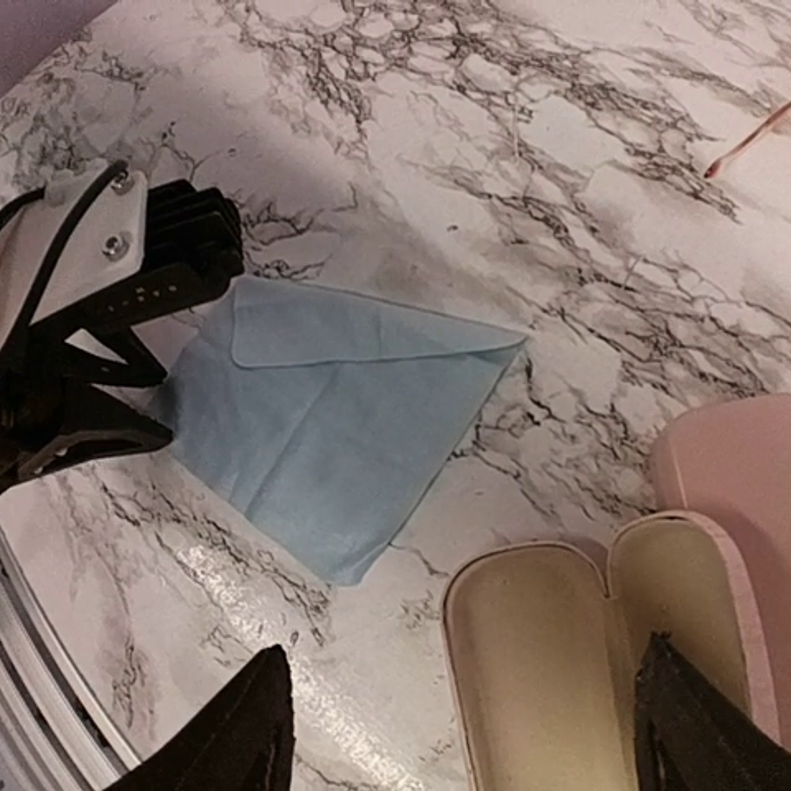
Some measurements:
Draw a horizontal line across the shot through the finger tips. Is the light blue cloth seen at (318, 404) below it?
Nope
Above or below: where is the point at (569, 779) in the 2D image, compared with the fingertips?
Below
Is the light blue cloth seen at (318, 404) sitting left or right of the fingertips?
left
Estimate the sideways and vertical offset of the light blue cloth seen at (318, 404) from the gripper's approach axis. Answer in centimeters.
left: 6.0 / down: 2.2
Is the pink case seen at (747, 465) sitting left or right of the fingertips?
right
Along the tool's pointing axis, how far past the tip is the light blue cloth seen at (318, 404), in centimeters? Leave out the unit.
15.1
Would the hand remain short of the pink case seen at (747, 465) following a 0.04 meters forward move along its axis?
Yep
